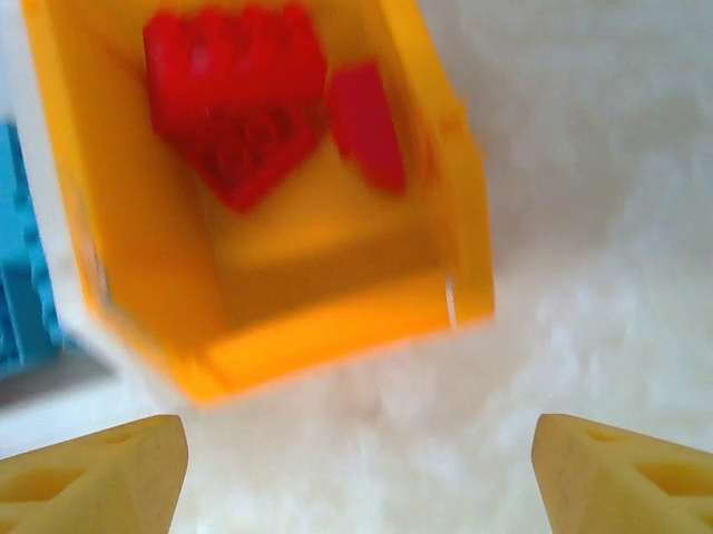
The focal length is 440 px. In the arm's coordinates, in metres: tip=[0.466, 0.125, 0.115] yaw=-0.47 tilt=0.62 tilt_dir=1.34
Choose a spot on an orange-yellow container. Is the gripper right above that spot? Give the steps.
Orange-yellow container: at (226, 299)
Spot straight below the gripper: (396, 385)
Offset right in the picture ≈ -0.078 m
Offset up in the picture ≈ 0.039 m
Picture right, in the arm's axes = (cos(yaw), sin(yaw)) = (cos(-0.47), sin(-0.47)) = (0.892, -0.453)
Picture up, in the arm's axes = (-sin(yaw), cos(yaw)) = (0.453, 0.892)
Move = offset right × picture right + offset up × picture up = -0.078 × (0.892, -0.453) + 0.039 × (0.453, 0.892) = (-0.052, 0.070) m
Target = tip + move = (0.466, 0.125) + (-0.052, 0.070) = (0.414, 0.195) m
Distance to move = √((-0.052)² + 0.070²) = 0.087 m
Lined up (within 0.02 m)? 0.087 ≥ 0.02, so no
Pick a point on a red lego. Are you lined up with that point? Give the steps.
Red lego: at (360, 110)
Spot straight below the gripper: (396, 385)
Offset right in the picture ≈ -0.010 m
Offset up in the picture ≈ 0.115 m
Picture right, in the arm's axes = (cos(yaw), sin(yaw)) = (cos(-0.47), sin(-0.47)) = (0.892, -0.453)
Picture up, in the arm's axes = (-sin(yaw), cos(yaw)) = (0.453, 0.892)
Move = offset right × picture right + offset up × picture up = -0.010 × (0.892, -0.453) + 0.115 × (0.453, 0.892) = (0.043, 0.107) m
Target = tip + move = (0.466, 0.125) + (0.043, 0.107) = (0.509, 0.232) m
Distance to move = √(0.043² + 0.107²) = 0.115 m
Lined up (within 0.02 m)? 0.115 ≥ 0.02, so no
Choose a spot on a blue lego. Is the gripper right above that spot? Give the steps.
Blue lego: at (30, 333)
Spot straight below the gripper: (396, 385)
Offset right in the picture ≈ -0.164 m
Offset up in the picture ≈ 0.024 m
Picture right, in the arm's axes = (cos(yaw), sin(yaw)) = (cos(-0.47), sin(-0.47)) = (0.892, -0.453)
Picture up, in the arm's axes = (-sin(yaw), cos(yaw)) = (0.453, 0.892)
Move = offset right × picture right + offset up × picture up = -0.164 × (0.892, -0.453) + 0.024 × (0.453, 0.892) = (-0.135, 0.096) m
Target = tip + move = (0.466, 0.125) + (-0.135, 0.096) = (0.331, 0.221) m
Distance to move = √((-0.135)² + 0.096²) = 0.166 m
Lined up (within 0.02 m)? 0.166 ≥ 0.02, so no
